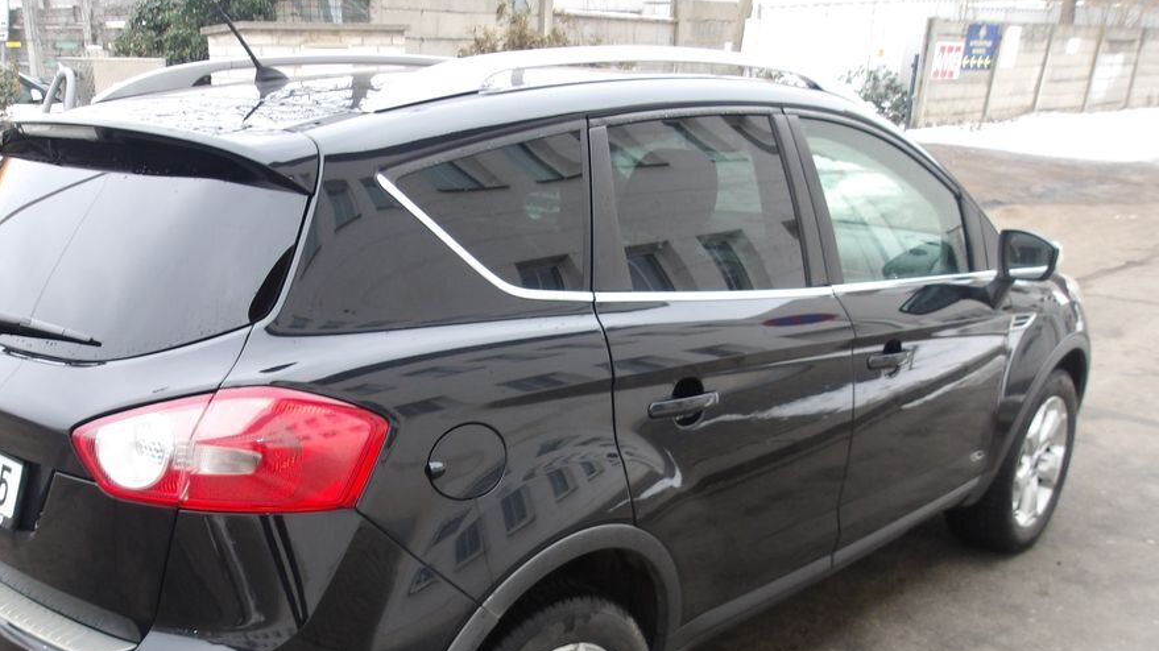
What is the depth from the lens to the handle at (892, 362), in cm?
273.0
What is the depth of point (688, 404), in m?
2.077
